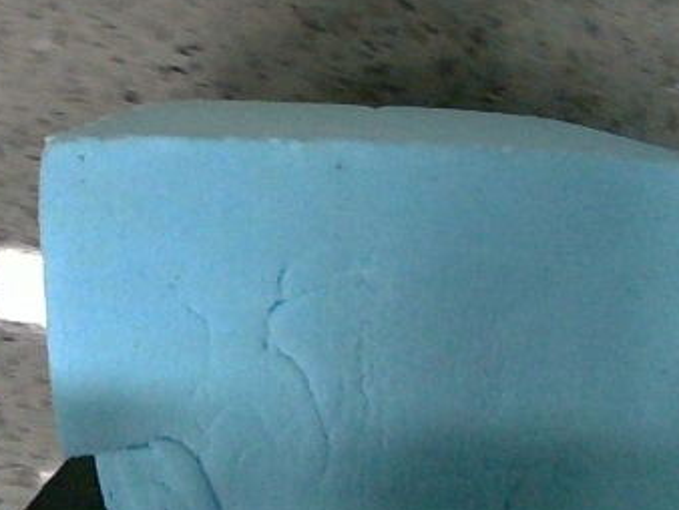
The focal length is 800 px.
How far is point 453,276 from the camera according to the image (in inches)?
2.55

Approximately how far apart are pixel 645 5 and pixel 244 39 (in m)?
0.066

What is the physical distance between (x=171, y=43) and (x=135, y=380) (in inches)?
3.13

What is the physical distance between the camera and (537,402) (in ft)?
0.220

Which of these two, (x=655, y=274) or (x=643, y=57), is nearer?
(x=655, y=274)

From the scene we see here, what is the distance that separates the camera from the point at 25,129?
5.20 inches

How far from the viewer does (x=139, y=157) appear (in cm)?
6.4

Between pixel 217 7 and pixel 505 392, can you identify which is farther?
pixel 217 7

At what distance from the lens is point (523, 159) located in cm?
6.4

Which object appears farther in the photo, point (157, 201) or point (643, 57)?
point (643, 57)

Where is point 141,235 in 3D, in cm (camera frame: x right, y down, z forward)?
(-1.6, -0.2, 6.5)

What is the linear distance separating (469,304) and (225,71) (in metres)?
0.081

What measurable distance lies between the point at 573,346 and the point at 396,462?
0.017 m

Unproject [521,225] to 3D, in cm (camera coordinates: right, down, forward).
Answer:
(1.4, -0.2, 6.5)

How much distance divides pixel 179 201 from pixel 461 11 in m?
0.083

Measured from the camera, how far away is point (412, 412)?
66 mm

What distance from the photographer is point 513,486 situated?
68 mm

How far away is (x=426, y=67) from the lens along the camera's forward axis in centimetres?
13.3

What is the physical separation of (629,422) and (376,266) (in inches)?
0.97

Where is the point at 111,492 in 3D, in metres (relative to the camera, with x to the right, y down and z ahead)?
(-0.020, 0.021, 0.071)

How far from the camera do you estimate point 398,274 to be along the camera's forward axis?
0.065m
